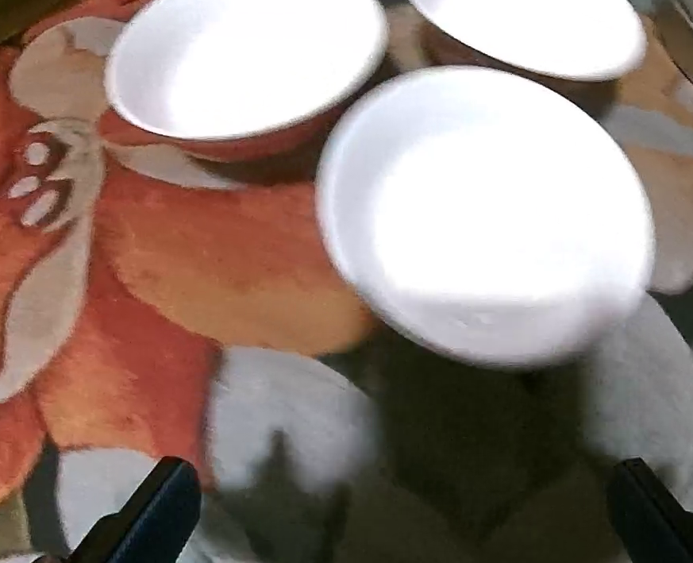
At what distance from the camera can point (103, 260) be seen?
19.2 centimetres

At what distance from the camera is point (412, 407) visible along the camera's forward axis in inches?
6.73

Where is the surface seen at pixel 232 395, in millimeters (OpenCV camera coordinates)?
(-43, 41, 173)

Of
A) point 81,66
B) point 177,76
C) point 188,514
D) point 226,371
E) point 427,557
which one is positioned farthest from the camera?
point 81,66

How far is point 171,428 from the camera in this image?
16.9 cm

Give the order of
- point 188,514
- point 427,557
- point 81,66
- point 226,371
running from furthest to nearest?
point 81,66 > point 226,371 > point 427,557 > point 188,514

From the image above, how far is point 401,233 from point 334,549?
0.380ft

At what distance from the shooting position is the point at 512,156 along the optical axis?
0.574 feet

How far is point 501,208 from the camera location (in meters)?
0.179

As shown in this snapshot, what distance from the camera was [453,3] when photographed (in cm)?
21.5

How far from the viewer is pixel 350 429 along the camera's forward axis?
0.553 ft

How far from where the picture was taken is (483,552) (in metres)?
0.151

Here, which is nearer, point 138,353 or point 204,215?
point 138,353

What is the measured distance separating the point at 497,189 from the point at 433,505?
0.395 feet

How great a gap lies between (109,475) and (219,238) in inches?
4.08

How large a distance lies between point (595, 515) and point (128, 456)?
0.594ft

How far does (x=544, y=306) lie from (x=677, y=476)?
100mm

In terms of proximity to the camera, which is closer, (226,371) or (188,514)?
(188,514)

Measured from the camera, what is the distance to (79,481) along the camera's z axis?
0.527ft

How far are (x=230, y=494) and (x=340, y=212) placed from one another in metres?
0.105

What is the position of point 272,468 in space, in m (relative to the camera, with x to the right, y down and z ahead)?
(-0.028, 0.066, 0.164)

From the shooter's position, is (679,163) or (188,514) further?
(679,163)

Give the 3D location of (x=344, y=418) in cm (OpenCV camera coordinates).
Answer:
(-0.1, 4.9, 17.0)
